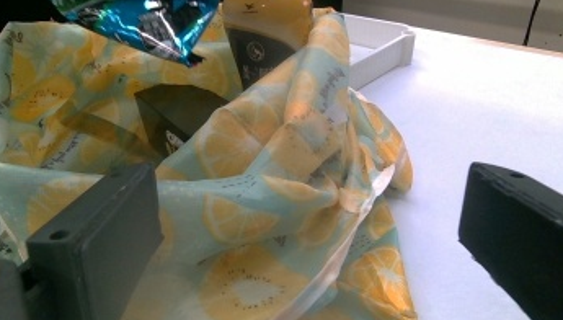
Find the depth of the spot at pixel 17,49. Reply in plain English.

The z-distance from the camera to the spot at pixel 17,49 is 0.199 metres.

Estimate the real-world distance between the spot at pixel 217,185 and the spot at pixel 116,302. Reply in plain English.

Measured point to point, the spot at pixel 217,185 and the spot at pixel 116,302 are 0.070 metres apart.

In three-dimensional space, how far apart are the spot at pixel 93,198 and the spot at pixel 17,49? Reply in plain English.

A straight line from the spot at pixel 93,198 to the spot at pixel 17,49 would be 0.183 metres long.

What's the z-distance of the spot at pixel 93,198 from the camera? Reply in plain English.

Relative to the camera, the spot at pixel 93,198 sits at a depth of 0.073 metres.

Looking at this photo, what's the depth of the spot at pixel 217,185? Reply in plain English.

The z-distance from the camera to the spot at pixel 217,185 is 0.138 metres.

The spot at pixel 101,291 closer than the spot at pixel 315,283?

Yes

